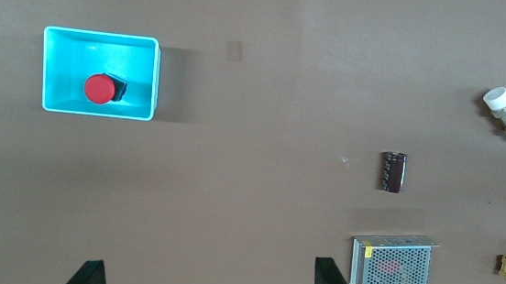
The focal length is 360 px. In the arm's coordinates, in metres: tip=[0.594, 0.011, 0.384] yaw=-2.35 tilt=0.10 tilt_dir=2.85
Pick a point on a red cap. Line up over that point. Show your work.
Red cap: at (100, 90)
Spot straight below the gripper: (216, 129)
Error right in the picture ~ -0.146 m
Error up in the picture ~ 0.069 m
Picture right, in the arm's axes = (cos(yaw), sin(yaw)) = (cos(-2.35), sin(-2.35)) = (-0.703, -0.711)
Picture up, in the arm's axes = (-sin(yaw), cos(yaw)) = (0.711, -0.703)
Move = error right * picture right + error up * picture up = -0.146 * (-0.703, -0.711) + 0.069 * (0.711, -0.703) = (0.152, 0.055) m
Target = tip + move = (0.594, 0.011) + (0.152, 0.055) = (0.746, 0.066) m
Distance to move = sqrt(0.152**2 + 0.055**2) = 0.162 m
Lined up before moving (within 0.02 m)? 0.162 >= 0.02, so no
